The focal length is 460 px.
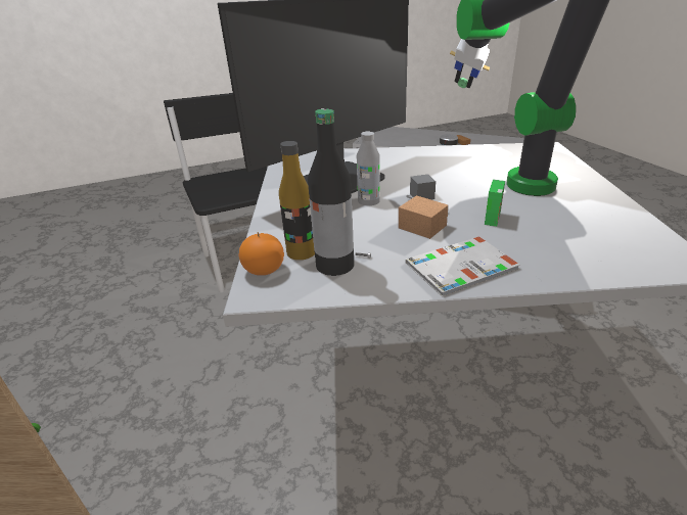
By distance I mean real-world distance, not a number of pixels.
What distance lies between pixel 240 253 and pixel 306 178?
46.3cm

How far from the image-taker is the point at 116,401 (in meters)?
1.803

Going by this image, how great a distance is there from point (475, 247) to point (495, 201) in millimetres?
136

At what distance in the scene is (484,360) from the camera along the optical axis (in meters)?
1.846

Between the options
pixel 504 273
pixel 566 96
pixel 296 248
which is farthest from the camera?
pixel 566 96

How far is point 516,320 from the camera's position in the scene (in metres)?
2.040

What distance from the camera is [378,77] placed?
1.210 m

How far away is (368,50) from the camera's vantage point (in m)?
1.153

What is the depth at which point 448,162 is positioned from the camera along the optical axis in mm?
1353

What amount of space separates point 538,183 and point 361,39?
0.571 meters

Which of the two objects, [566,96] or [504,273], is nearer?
[504,273]

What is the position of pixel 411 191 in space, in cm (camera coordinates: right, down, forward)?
(17.6, -17.0, 116.2)

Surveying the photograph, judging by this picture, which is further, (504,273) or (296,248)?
(296,248)

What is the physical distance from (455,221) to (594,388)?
3.694 feet

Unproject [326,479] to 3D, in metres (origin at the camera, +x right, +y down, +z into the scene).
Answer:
(-0.051, 0.709, 1.464)

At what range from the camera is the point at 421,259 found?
0.895 metres

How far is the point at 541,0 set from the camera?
3.169 ft

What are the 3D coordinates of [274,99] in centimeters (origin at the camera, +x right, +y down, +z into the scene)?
(-15.0, -35.0, 102.9)

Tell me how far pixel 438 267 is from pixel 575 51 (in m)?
0.558

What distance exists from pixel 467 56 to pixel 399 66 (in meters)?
0.217

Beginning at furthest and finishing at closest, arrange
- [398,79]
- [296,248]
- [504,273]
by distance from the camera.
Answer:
1. [398,79]
2. [296,248]
3. [504,273]

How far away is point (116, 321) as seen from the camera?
7.235 feet
